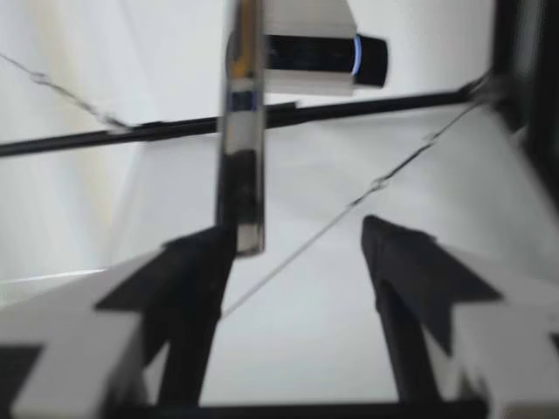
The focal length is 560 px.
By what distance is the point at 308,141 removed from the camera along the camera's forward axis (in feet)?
2.809

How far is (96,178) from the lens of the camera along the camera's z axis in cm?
108.2

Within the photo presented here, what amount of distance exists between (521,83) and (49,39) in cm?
72.1

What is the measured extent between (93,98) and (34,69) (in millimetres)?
102

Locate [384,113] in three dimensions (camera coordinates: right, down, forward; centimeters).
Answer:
(14.0, -14.9, 89.3)

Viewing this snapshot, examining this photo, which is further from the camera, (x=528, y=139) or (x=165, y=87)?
(x=165, y=87)

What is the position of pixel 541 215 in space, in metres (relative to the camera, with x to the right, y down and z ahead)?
(0.299, 0.011, 0.681)

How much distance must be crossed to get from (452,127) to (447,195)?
0.165 meters

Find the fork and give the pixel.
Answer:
(242, 131)

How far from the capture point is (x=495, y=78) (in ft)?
2.773

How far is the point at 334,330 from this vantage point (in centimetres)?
58.4

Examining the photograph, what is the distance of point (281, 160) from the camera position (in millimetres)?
826

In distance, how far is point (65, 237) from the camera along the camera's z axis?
1196 millimetres

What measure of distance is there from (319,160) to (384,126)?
129 millimetres

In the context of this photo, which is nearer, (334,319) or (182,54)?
(334,319)

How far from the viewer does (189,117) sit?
37.38 inches

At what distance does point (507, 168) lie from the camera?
0.760 meters

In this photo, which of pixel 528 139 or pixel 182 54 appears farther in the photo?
pixel 182 54
